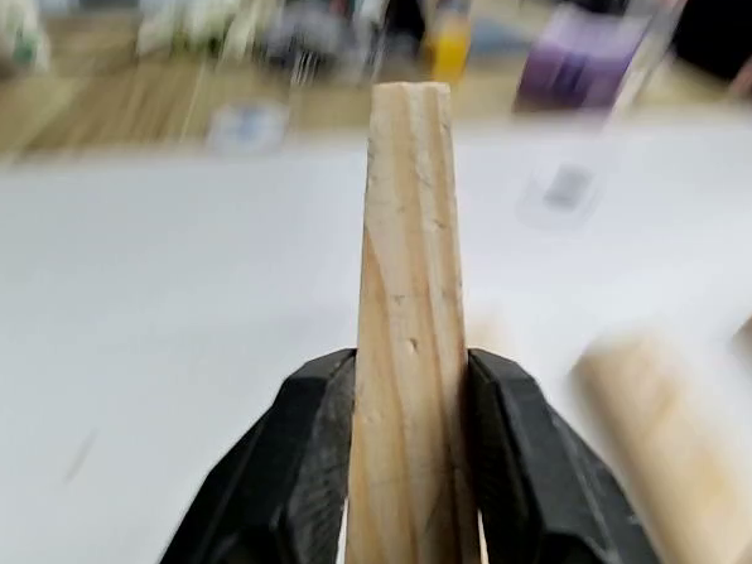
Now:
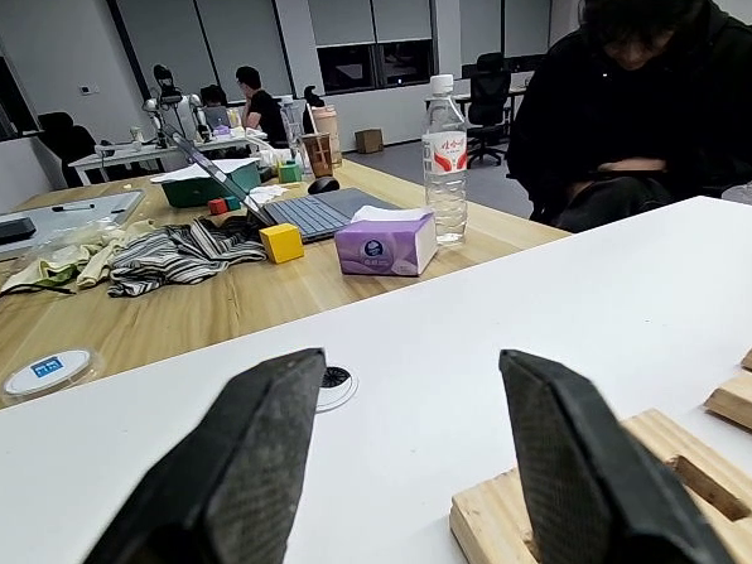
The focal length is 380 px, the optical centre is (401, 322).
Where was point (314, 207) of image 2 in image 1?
hidden
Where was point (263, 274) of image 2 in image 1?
hidden
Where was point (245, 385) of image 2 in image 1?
on the gripper
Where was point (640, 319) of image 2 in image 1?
out of view
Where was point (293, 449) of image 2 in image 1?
on the gripper
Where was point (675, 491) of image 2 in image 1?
on the gripper
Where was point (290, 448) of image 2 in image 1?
on the gripper
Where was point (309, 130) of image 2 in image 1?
out of view
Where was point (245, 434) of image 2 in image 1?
on the gripper
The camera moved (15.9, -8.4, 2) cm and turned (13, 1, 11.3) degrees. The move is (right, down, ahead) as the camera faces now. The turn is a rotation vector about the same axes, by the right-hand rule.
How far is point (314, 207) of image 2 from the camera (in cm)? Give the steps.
Same point in image 1: hidden, so can't triangulate
Depth ≈ 78.0 cm
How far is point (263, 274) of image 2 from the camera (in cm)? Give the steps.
Same point in image 1: hidden, so can't triangulate
Depth ≈ 53.6 cm
